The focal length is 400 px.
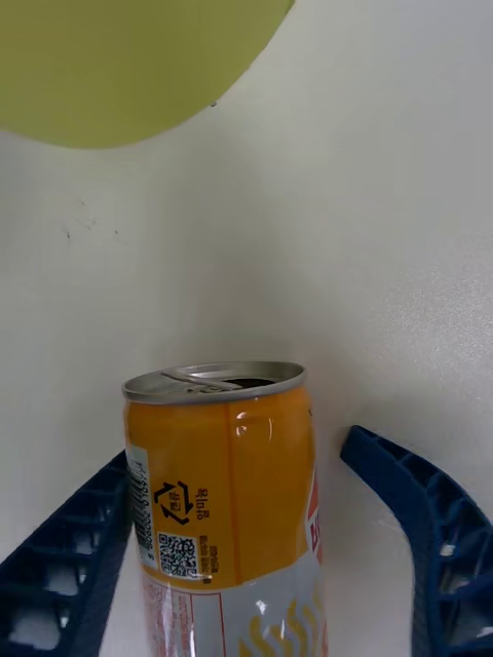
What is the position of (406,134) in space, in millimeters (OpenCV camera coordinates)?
(50, -60, 123)

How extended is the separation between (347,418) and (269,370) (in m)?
0.030

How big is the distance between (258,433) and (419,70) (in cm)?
11.8

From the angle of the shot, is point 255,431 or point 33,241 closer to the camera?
point 255,431

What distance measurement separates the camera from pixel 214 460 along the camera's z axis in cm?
9.0

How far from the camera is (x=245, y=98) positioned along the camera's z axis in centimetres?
13.5

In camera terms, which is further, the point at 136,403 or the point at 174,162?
the point at 174,162

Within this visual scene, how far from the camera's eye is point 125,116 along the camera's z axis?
13.0 centimetres

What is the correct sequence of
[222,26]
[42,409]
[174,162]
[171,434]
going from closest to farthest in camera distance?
[171,434]
[222,26]
[174,162]
[42,409]

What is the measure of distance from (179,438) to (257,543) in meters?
0.031

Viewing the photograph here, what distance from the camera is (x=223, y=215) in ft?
0.458

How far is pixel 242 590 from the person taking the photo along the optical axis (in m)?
0.093

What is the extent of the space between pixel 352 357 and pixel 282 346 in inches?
0.92

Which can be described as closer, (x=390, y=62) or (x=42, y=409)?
(x=390, y=62)

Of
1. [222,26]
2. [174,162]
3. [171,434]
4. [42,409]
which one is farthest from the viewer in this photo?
[42,409]

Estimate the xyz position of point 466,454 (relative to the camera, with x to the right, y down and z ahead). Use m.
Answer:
(0.070, 0.039, 0.126)

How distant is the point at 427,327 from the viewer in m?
0.126

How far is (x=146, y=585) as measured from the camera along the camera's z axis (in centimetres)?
10.0

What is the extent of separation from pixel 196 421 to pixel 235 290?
61mm

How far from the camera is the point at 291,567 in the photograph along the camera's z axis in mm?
97

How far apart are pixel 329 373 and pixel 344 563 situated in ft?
0.218

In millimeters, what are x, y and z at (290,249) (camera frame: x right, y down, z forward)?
(15, -27, 135)

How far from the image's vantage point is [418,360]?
12.7cm
